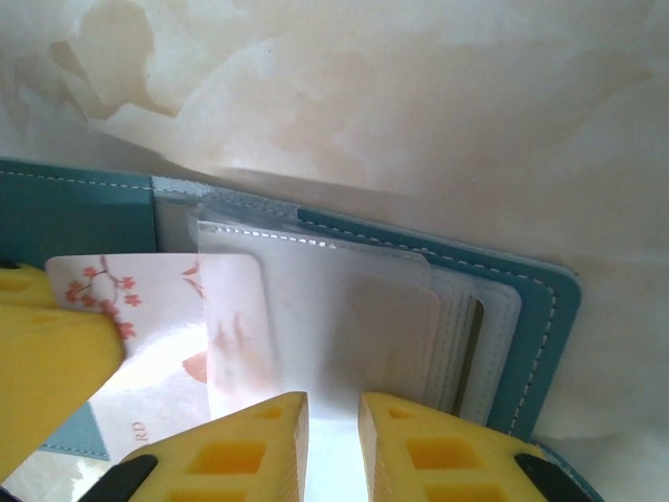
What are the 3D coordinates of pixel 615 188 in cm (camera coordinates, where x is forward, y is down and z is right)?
(6.6, -1.1, 4.5)

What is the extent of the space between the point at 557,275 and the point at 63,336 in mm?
103

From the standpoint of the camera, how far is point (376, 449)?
0.069 metres

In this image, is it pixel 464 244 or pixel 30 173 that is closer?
pixel 464 244

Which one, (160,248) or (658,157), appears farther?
(160,248)

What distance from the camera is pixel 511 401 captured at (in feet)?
0.269

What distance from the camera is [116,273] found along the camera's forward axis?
9.7 cm

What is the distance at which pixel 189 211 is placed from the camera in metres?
0.103

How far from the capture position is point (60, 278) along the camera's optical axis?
0.327ft

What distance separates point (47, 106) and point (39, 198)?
0.033 m

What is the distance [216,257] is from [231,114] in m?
0.033

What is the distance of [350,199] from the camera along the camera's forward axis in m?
0.088

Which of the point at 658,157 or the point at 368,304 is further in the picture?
the point at 368,304

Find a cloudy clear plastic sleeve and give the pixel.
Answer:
[335,303]

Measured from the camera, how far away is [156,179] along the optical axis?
4.07 inches

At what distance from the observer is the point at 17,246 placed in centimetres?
11.5

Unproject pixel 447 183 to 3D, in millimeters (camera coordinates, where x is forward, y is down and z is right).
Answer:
(77, -14, 21)

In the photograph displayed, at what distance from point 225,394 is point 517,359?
0.236ft
